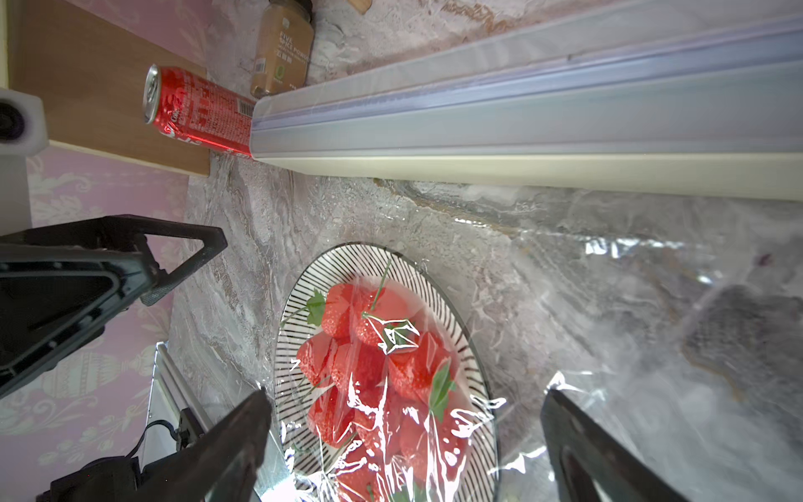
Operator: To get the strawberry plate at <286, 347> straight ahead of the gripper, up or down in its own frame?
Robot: Down.
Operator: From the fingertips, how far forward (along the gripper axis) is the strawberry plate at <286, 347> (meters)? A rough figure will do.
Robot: Approximately 0.13 m.
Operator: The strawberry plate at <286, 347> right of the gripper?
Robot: No.
